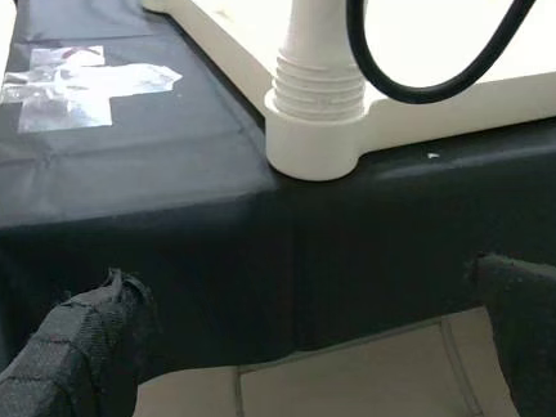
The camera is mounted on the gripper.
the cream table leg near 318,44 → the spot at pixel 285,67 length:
2.2cm.
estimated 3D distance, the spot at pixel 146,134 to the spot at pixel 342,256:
13.8cm.
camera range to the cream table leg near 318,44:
24.9cm.
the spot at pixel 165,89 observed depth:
37.3cm.
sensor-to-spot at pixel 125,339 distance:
8.5cm.
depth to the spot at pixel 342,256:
28.9cm.
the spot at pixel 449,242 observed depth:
30.6cm.
